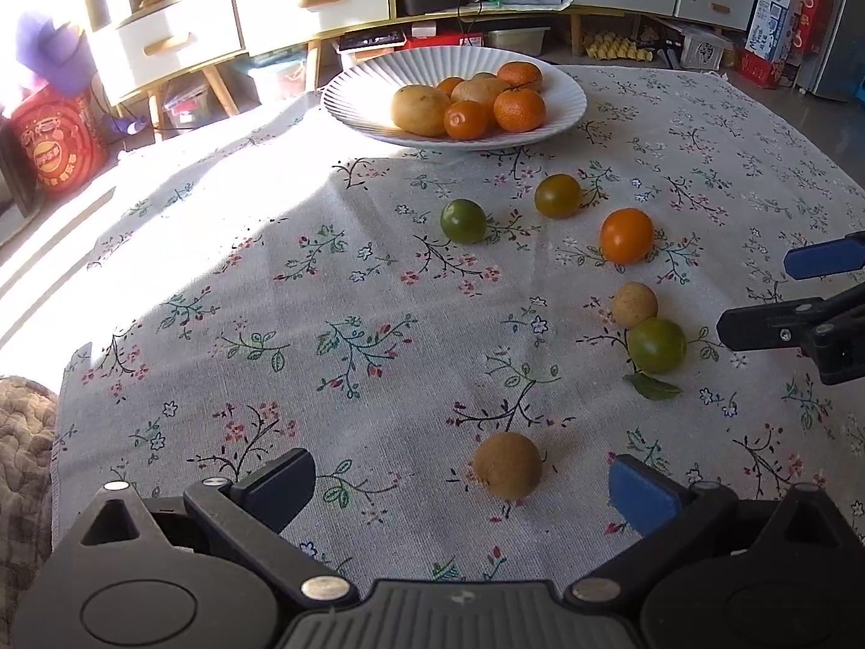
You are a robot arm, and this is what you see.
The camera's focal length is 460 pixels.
Taking depth into account, what's the distance between the brown fruit at (506,465) and the white ribbed plate at (365,107)? 30.0 cm
Is the white ribbed plate at (365,107) or the brown fruit at (506,465) the nearer one? The brown fruit
will need to grip the brown fruit at (506,465), how wide is it 2.5 cm
